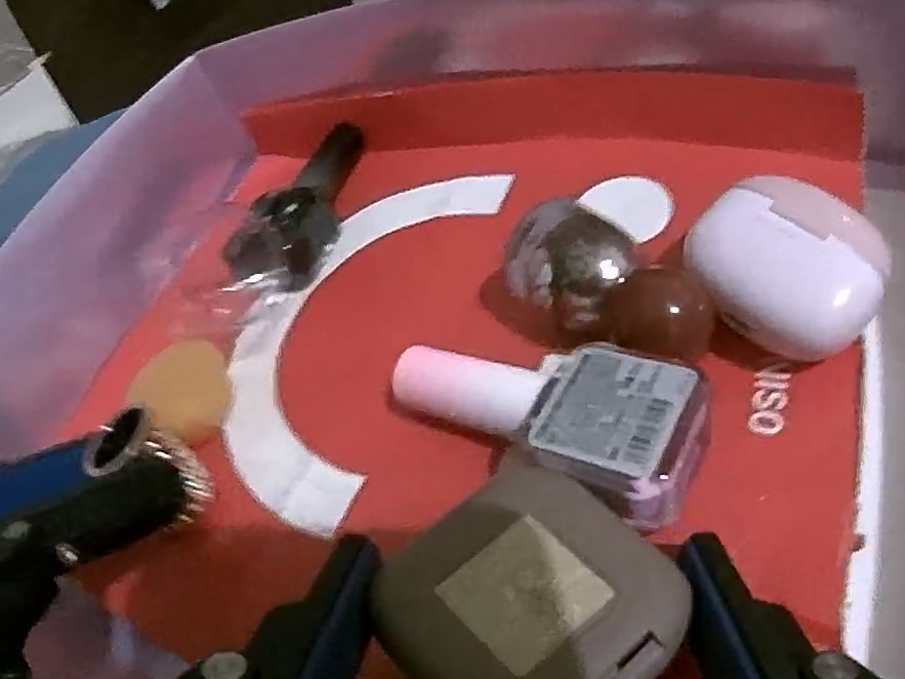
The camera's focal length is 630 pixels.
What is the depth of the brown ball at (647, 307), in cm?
15.5
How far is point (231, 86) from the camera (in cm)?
23.6
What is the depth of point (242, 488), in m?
0.17
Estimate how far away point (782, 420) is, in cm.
14.1
